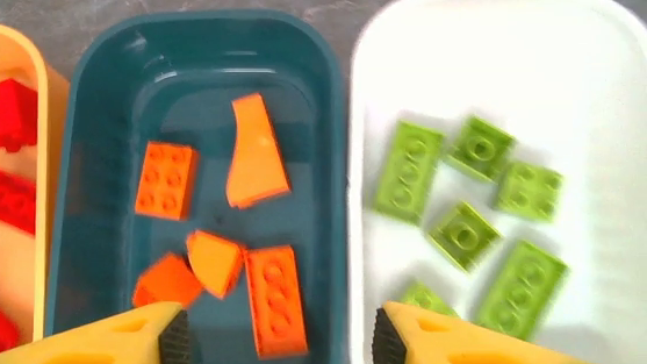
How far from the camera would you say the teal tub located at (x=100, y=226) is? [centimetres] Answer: 29.5 cm.
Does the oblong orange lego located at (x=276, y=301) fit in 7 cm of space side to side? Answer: Yes.
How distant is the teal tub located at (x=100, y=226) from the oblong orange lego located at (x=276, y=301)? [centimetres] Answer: 12.5 cm.
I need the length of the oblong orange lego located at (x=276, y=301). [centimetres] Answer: 6.6 cm.
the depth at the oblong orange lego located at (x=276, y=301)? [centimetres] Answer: 28.8 cm.
